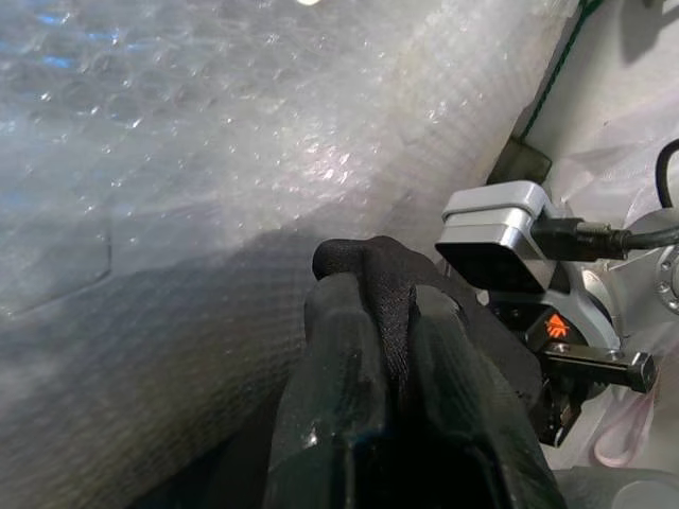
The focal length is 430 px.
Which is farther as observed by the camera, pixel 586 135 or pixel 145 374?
pixel 586 135

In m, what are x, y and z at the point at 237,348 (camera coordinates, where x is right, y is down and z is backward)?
(-0.052, 0.046, -0.211)

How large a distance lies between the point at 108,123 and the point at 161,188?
0.083ft

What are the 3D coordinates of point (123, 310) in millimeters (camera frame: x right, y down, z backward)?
(-76, 19, -148)

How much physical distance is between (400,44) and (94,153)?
12.8 centimetres

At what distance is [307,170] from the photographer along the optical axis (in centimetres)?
17.6

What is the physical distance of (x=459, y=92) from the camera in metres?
0.235

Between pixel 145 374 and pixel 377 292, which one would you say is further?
pixel 145 374

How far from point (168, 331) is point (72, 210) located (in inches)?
2.62

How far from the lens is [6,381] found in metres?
0.135

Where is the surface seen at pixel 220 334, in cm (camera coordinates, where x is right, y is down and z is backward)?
(-5.5, 3.6, -19.4)

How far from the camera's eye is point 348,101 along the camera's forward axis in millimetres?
174

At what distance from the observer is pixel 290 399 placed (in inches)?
2.54

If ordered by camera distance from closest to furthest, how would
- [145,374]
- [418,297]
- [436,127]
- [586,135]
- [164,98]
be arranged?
[418,297] → [164,98] → [145,374] → [436,127] → [586,135]

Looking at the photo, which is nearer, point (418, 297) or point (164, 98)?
point (418, 297)

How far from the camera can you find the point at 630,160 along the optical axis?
1.348ft

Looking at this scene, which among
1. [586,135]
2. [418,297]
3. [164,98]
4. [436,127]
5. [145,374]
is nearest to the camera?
[418,297]

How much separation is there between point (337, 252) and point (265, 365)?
0.458 feet

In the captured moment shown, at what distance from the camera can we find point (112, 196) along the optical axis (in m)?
0.124

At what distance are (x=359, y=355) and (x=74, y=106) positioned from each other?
9.5 centimetres

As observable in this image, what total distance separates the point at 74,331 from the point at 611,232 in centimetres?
18.3

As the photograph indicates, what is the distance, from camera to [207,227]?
0.154 metres

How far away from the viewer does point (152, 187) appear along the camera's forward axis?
131 millimetres
